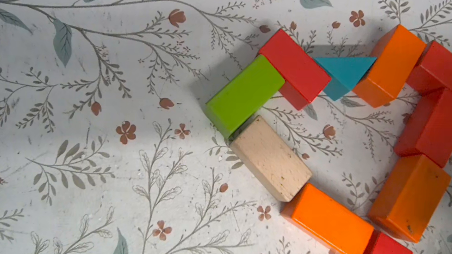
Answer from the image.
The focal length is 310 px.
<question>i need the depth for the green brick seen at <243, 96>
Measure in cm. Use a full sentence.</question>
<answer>The depth of the green brick seen at <243, 96> is 23.9 centimetres.</answer>
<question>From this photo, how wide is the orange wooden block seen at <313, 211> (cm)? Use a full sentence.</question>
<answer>The orange wooden block seen at <313, 211> is roughly 3.0 centimetres across.</answer>
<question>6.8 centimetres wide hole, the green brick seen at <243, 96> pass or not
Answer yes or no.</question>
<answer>Yes.</answer>
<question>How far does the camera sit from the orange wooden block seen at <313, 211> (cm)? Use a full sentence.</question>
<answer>In camera coordinates, the orange wooden block seen at <313, 211> has a depth of 23.0 centimetres.</answer>
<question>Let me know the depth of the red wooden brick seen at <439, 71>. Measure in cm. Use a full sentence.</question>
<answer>Measured from the camera, the red wooden brick seen at <439, 71> is 26.3 centimetres away.</answer>
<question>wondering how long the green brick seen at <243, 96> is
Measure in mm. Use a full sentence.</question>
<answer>Along its longest axis, the green brick seen at <243, 96> measures 63 millimetres.</answer>
